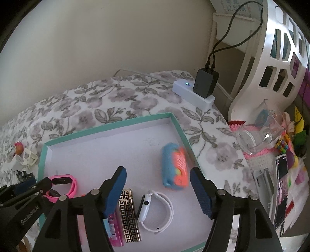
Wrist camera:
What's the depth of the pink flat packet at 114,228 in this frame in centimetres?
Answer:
12.2
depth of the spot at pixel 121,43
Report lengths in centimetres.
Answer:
30.4
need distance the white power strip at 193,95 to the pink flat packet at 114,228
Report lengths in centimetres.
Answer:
31.4
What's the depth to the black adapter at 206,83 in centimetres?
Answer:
23.1
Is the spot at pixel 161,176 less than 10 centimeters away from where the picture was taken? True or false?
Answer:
false
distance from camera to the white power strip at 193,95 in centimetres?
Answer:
27.4
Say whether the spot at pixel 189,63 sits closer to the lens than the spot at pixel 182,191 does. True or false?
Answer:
false
